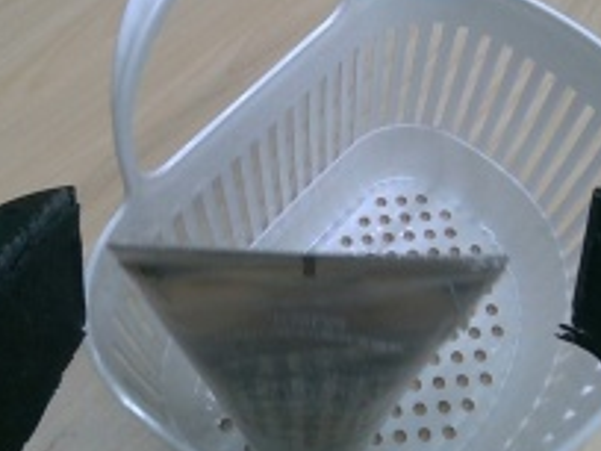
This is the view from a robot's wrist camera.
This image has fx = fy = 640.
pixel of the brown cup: Not in the image.
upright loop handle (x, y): x=157, y=16
